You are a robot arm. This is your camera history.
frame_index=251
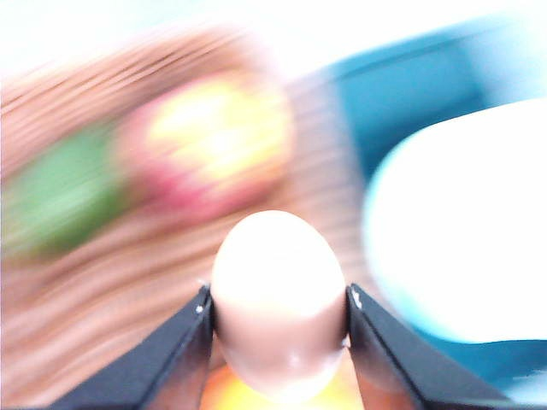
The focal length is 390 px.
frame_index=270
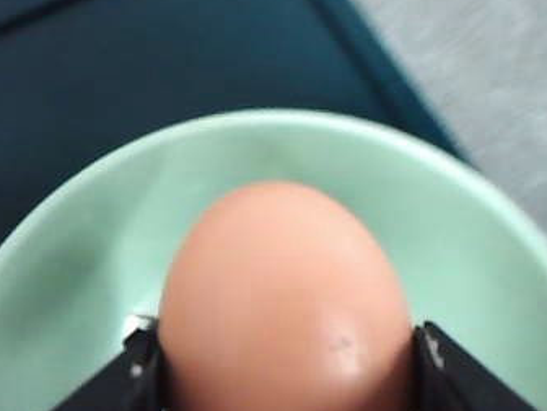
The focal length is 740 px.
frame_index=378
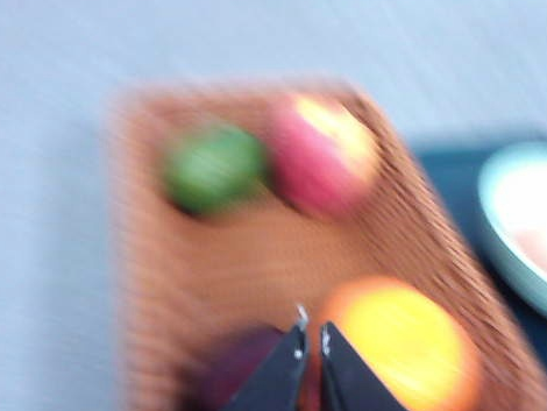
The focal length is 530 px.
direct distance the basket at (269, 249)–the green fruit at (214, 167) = 7.0cm
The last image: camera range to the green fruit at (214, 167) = 35.3cm
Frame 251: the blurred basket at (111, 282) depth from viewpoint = 24.6cm
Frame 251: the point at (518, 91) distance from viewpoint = 33.5cm
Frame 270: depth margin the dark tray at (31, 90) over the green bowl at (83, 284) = 5.0cm
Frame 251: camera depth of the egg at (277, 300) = 10.2cm
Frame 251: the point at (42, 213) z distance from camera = 20.3cm
